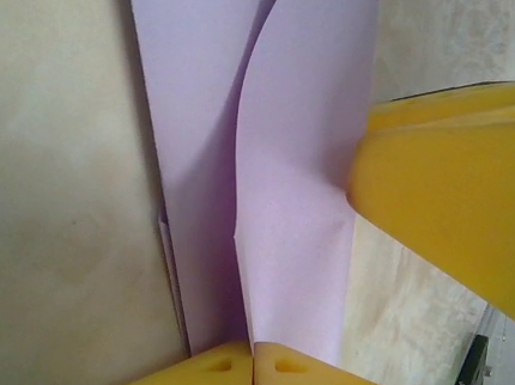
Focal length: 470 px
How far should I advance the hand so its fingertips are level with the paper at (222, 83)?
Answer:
Roughly 1.1 centimeters.
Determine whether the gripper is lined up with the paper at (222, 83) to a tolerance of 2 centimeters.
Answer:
No.
